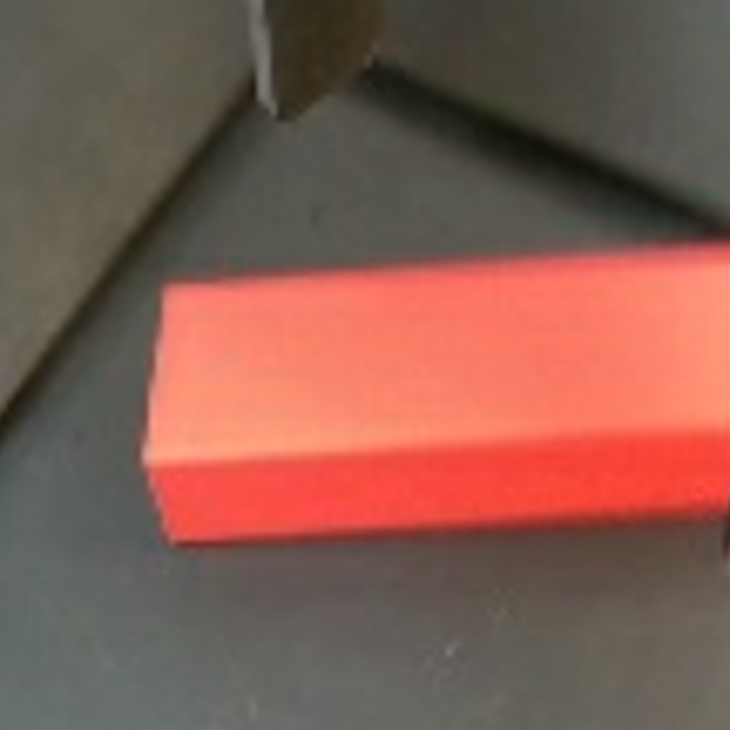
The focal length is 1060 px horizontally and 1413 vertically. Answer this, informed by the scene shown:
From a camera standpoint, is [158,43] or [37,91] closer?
[37,91]

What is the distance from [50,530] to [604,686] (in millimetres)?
132

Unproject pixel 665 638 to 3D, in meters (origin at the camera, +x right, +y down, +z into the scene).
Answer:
(0.066, 0.045, 0.224)

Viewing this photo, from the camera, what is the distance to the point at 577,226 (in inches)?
11.34

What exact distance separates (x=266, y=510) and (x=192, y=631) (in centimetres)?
2.6

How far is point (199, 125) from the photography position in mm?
307

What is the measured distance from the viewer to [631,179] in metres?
0.285

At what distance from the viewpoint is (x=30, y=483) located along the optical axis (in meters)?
0.263

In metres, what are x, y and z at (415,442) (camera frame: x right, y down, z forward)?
(0.011, 0.013, 0.226)

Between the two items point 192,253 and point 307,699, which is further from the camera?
point 192,253

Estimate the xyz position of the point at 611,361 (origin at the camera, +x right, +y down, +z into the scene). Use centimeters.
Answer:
(5.5, 0.0, 23.2)

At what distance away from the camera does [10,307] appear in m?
0.269

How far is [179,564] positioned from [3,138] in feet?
0.305

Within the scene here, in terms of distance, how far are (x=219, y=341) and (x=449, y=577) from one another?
0.216 ft

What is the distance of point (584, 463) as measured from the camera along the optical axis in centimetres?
22.7

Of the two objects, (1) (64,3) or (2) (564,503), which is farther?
(1) (64,3)

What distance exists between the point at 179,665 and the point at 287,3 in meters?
0.125

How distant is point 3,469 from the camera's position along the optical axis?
0.872ft

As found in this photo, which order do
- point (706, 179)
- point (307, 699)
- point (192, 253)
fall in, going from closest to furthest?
1. point (307, 699)
2. point (706, 179)
3. point (192, 253)

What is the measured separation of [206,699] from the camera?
0.751 feet

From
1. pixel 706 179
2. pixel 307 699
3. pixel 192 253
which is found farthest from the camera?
pixel 192 253

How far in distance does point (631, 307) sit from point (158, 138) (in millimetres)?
136

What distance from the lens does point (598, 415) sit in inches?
8.84
